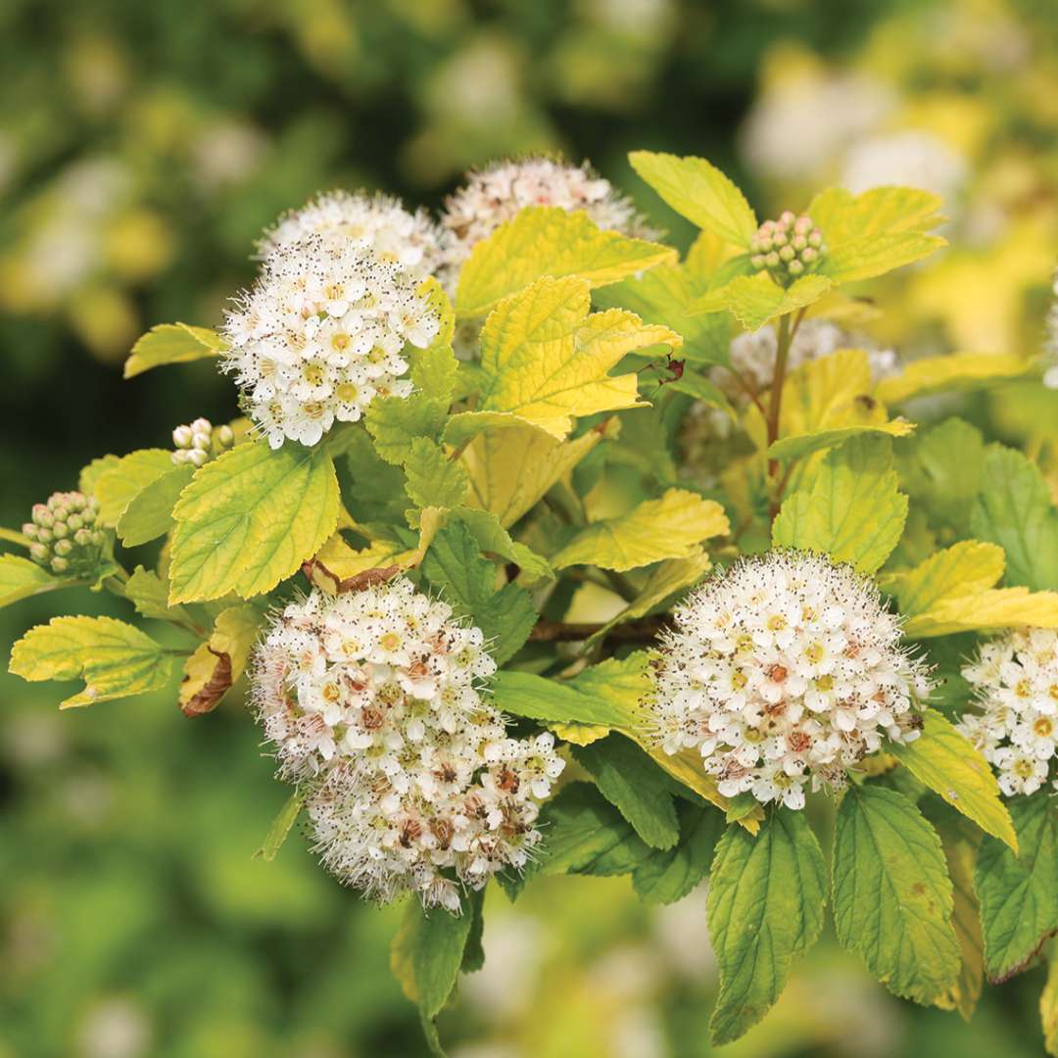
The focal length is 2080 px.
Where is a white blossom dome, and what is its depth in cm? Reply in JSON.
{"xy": [397, 743], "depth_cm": 32.7}
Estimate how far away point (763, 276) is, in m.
0.366
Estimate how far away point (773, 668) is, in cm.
32.8
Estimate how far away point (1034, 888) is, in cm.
34.9
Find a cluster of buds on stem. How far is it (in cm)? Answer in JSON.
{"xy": [67, 533], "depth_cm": 35.2}
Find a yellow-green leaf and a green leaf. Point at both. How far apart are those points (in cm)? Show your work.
Yellow-green leaf: pixel (555, 358), depth ≈ 34.0 cm
Green leaf: pixel (762, 915), depth ≈ 33.5 cm
Offset across the image ≈ 9.6 cm
Depth offset = 34.0 - 33.5 = 0.5 cm
Total distance = √(offset across the image² + depth offset²) = √(9.6² + 0.5²) = 9.6 cm
